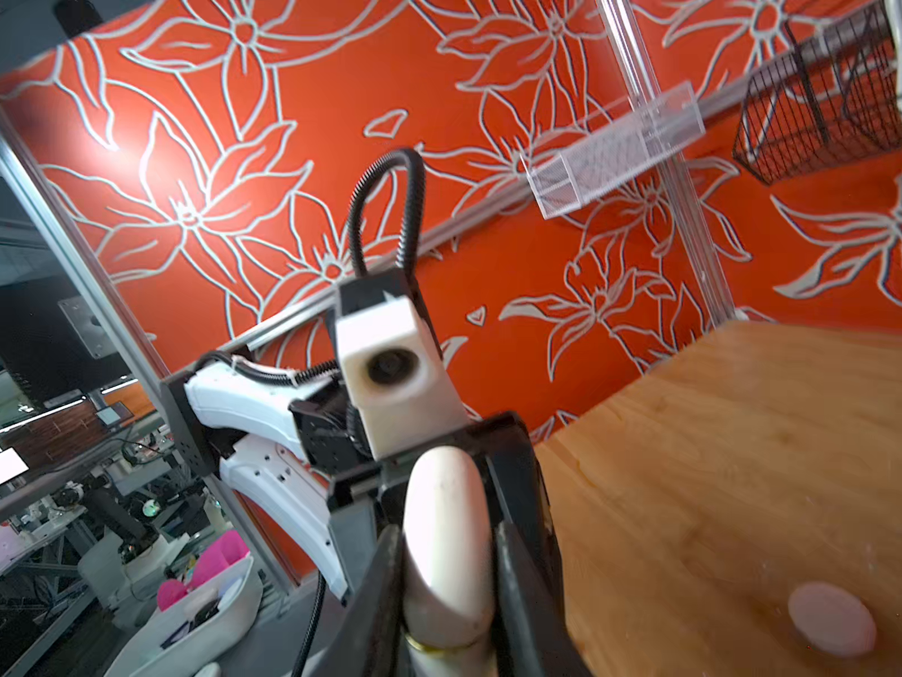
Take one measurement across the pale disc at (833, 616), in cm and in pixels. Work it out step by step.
Actual size ≈ 4.9 cm
Opposite edges: (818, 649), (846, 591)
Size in pixels = √((846 - 818)² + (649 - 591)²) = 64 px
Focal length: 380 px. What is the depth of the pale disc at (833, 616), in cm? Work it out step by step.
Distance from the camera = focal length · actual size / size in pixels = 380 · 4.9 / 64 = 29.1 cm
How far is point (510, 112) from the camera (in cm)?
71.4
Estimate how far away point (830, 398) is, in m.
0.504
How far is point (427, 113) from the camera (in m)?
0.683
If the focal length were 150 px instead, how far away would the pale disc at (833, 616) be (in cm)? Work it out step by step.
Distance from the camera = focal length · actual size / size in pixels = 150 · 4.9 / 64 = 11.5 cm
